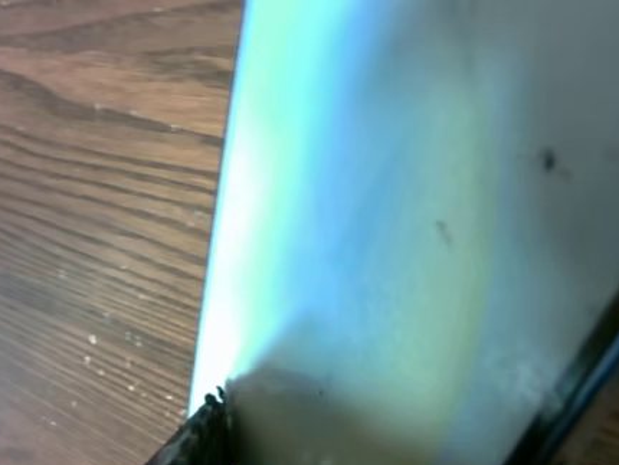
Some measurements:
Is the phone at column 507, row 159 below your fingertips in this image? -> No.
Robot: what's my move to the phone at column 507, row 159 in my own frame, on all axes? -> That's 2.4 centimeters right, 5.7 centimeters up and 0.9 centimeters back.
